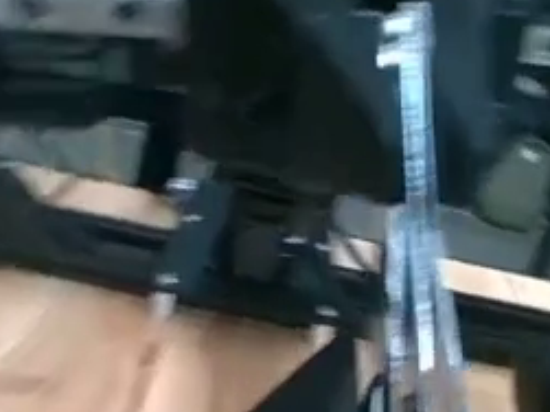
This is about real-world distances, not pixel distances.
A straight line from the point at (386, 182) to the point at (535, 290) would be 60.8 cm long.
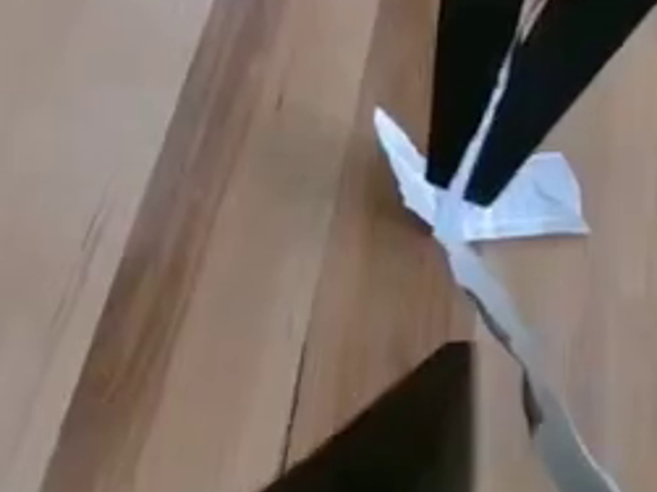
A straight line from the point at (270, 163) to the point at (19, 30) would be 6.5 cm long.
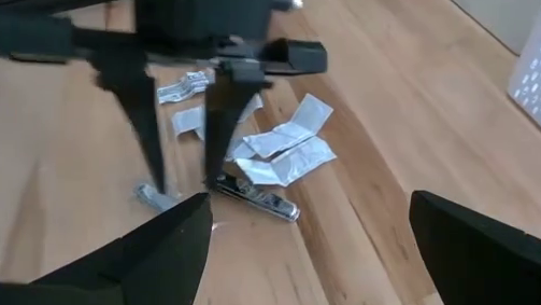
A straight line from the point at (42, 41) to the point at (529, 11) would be 38.8 cm long.
